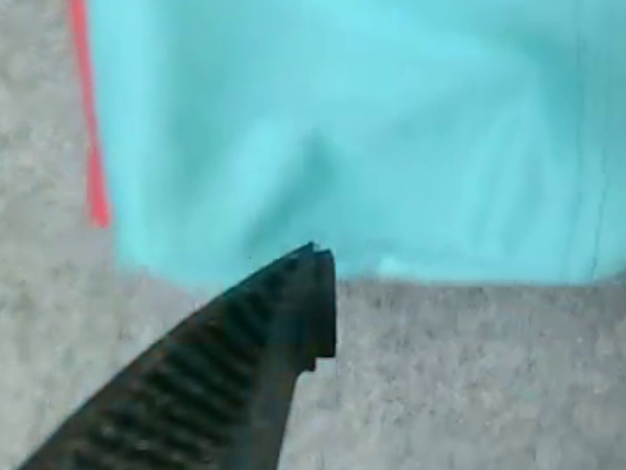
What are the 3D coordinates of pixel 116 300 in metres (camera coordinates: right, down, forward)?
(-0.068, 0.022, 0.292)

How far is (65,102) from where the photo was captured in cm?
28.3

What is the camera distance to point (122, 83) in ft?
0.73

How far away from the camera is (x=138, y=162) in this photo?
0.706 ft

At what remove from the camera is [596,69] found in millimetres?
190

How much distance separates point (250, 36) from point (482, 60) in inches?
2.53

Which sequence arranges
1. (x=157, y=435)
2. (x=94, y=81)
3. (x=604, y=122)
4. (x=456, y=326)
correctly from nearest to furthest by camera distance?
1. (x=157, y=435)
2. (x=604, y=122)
3. (x=94, y=81)
4. (x=456, y=326)

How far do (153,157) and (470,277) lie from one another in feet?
0.29

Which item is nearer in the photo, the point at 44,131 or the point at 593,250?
the point at 593,250

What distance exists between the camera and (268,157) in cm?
21.2

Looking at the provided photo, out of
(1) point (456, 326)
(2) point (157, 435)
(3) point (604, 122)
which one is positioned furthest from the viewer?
(1) point (456, 326)

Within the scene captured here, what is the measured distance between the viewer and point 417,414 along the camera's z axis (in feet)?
0.95

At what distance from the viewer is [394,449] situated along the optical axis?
0.29 meters

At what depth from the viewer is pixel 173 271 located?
0.21 metres

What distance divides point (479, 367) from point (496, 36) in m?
0.13

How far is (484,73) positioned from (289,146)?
0.180ft

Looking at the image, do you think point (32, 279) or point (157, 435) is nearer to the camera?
point (157, 435)

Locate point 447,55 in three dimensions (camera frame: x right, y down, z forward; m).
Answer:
(0.035, -0.047, 0.204)

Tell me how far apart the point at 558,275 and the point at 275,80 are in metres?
0.09

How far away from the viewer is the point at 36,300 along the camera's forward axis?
29.4cm

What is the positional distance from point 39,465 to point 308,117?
0.14m

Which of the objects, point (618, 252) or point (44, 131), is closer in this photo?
point (618, 252)

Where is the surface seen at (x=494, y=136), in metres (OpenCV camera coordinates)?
(0.047, -0.025, 0.203)
